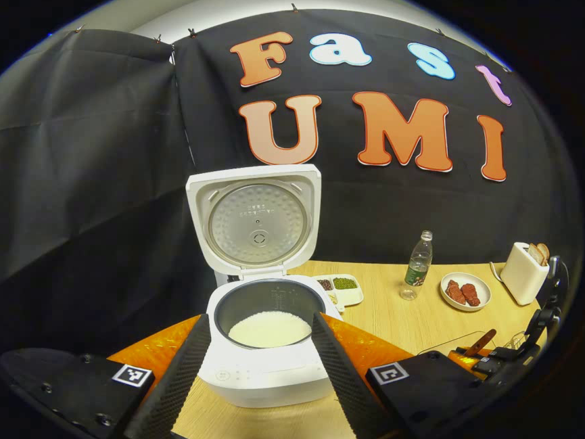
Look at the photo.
Is pixel column 240, row 81 further away from the camera than pixel column 376, row 319?
=> yes
Is pixel column 111, row 222 further away from the camera than pixel column 159, row 263?
=> no
Is pixel column 387, row 272 further away from the camera than pixel column 199, row 203?
=> yes
Is pixel column 412, row 325 more than 27 centimeters from where the picture was taken?
=> yes
What distance is there between pixel column 240, row 81 and pixel column 159, row 263? Tell me briefly.
=> That's roughly 92.5 centimeters.
